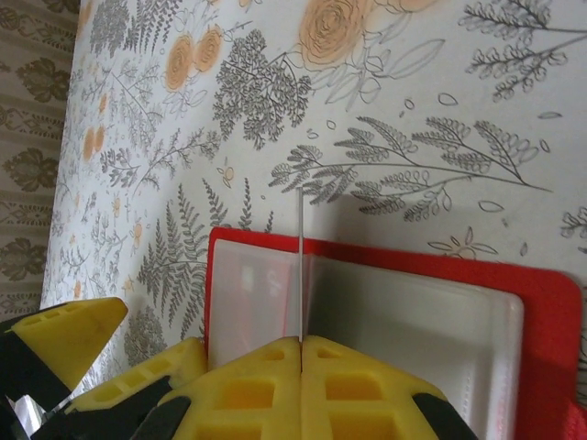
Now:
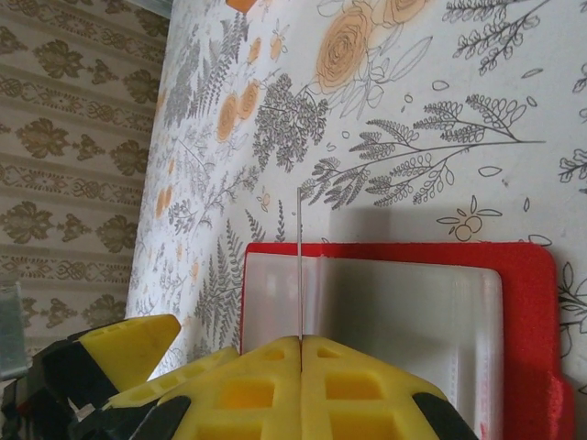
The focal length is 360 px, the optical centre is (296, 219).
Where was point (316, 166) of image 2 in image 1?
[293, 151]
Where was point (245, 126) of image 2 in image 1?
[203, 81]
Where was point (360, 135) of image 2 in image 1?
[349, 130]
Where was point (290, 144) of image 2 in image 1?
[261, 117]
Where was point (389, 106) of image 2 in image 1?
[385, 107]
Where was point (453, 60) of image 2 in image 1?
[465, 76]
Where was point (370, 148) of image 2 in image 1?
[359, 148]
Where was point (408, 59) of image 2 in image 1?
[413, 58]
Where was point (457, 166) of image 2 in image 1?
[456, 192]
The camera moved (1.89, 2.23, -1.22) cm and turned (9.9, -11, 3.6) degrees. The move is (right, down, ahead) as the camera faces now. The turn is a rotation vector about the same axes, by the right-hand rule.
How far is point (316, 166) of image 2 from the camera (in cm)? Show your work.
In image 1: (293, 151)
Lens distortion: small
With the camera's turn undone = (293, 151) rotated by (-9.9, 11, -3.6) degrees = (360, 212)
Disparity in y = 212 - 166 = 46 px
Pixels from centre = 212 - 219 = -7 px
Depth = (focal length · move down - pixels from centre · move ahead) / disparity = (360 · 2.23 - (-7) · (-1.22)) / 46 = (802.8 - 8.54) / 46 = 794.26 / 46 = 17.3 cm
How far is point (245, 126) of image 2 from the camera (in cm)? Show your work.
In image 1: (203, 81)
Lens distortion: small
With the camera's turn undone = (203, 81) rotated by (-9.9, 11, -3.6) degrees = (271, 155)
Disparity in y = 155 - 126 = 29 px
Pixels from centre = 155 - 219 = -64 px
Depth = (focal length · move down - pixels from centre · move ahead) / disparity = (360 · 2.23 - (-64) · (-1.22)) / 29 = (802.8 - 78.08) / 29 = 724.72 / 29 = 25.0 cm
